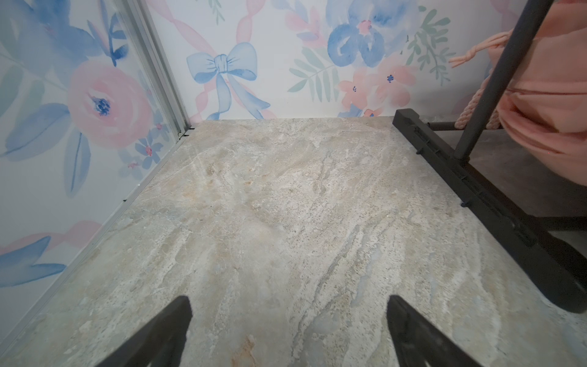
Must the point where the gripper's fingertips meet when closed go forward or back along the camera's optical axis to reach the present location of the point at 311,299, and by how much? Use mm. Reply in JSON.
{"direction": "forward", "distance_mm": 82}

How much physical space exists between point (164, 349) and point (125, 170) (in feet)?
1.234

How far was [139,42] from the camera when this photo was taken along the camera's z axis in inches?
14.47

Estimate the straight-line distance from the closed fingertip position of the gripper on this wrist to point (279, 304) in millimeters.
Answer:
93

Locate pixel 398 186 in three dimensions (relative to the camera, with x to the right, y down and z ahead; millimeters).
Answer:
(143, 0, 269)

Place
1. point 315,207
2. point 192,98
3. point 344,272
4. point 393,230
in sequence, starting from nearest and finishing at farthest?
1. point 344,272
2. point 393,230
3. point 315,207
4. point 192,98

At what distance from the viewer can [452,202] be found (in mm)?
244

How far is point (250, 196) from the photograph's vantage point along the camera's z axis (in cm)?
27.5

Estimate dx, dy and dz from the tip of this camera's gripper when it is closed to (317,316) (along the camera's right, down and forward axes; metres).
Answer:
(0.023, 0.049, 0.072)

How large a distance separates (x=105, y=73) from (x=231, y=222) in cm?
31.1

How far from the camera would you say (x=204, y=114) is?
46.6 centimetres

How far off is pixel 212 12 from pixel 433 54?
1.307 feet

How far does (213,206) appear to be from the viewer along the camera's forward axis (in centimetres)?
26.6

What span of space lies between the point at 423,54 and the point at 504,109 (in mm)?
214

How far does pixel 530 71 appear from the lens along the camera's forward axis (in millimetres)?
179

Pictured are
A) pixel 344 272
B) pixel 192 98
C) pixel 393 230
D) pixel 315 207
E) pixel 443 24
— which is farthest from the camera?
pixel 192 98

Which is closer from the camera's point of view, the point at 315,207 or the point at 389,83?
the point at 315,207

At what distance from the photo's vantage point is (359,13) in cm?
34.4

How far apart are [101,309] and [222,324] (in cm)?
11.5

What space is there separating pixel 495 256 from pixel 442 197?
76mm

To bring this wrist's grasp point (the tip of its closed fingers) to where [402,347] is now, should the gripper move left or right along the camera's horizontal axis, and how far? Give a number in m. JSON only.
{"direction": "right", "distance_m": 0.046}

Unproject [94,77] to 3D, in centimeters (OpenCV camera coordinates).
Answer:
(-29.0, -15.3, 30.5)

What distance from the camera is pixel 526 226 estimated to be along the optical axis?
0.183m

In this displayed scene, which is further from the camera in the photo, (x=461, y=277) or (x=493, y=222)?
(x=493, y=222)

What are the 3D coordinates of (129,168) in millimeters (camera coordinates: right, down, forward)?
(-283, -30, 364)

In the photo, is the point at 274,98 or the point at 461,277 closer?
the point at 461,277

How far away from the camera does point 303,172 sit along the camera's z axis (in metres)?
0.303
